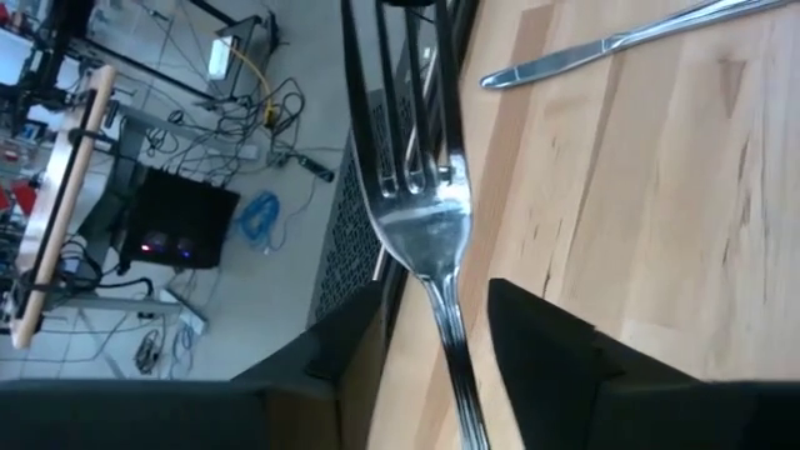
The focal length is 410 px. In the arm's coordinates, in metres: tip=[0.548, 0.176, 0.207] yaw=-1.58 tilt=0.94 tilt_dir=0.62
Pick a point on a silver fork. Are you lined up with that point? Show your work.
Silver fork: pixel (424, 225)
Going straight down, the gripper lands at: (440, 299)
Gap right in the picture ≈ 0.003 m
Gap up in the picture ≈ 0.017 m
Picture right, in the arm's axes = (cos(yaw), sin(yaw)) = (cos(-1.58), sin(-1.58)) = (-0.009, -1.000)
Picture up, in the arm's axes = (-sin(yaw), cos(yaw)) = (1.000, -0.009)
Move = gap right × picture right + gap up × picture up = 0.003 × (-0.009, -1.000) + 0.017 × (1.000, -0.009) = (0.017, -0.003) m
Goal = tip + move = (0.548, 0.176) + (0.017, -0.003) = (0.565, 0.173) m
Distance to move = √(0.017² + (-0.003)²) = 0.017 m
Lined up (within 0.02 m)? 0.017 < 0.02, so yes
